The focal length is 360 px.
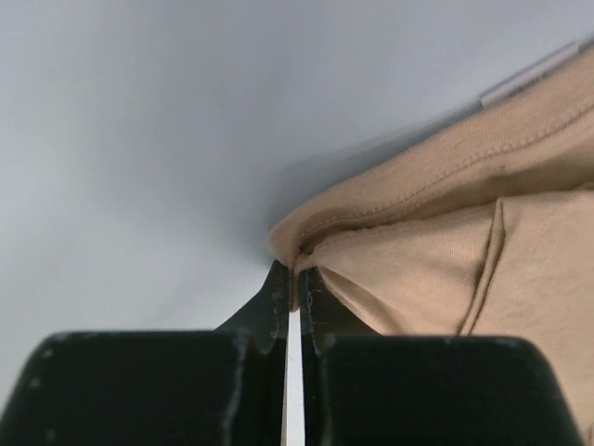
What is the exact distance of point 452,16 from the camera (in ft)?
0.314

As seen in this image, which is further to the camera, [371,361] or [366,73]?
[366,73]

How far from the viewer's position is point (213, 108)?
0.348ft

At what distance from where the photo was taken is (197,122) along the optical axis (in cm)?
10.8

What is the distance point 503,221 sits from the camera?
0.119m

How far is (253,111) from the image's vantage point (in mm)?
107

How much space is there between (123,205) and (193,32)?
0.201ft

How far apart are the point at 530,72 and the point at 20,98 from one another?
0.480 ft

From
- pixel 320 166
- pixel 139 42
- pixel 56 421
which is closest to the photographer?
pixel 56 421

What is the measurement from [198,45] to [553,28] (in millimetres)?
98

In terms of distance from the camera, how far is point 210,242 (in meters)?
0.135

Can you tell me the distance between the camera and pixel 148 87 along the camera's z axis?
0.102m

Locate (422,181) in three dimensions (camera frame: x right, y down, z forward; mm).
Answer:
(42, -14, 119)

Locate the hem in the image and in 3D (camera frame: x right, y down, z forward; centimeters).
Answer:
[413,182], at (3.9, -1.4, 12.0)

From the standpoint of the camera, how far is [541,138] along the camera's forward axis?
10.9 cm

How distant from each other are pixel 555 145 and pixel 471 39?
0.140 ft

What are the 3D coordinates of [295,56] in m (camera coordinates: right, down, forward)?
(0.000, -0.046, 0.099)

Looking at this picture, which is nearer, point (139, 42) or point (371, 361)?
point (371, 361)
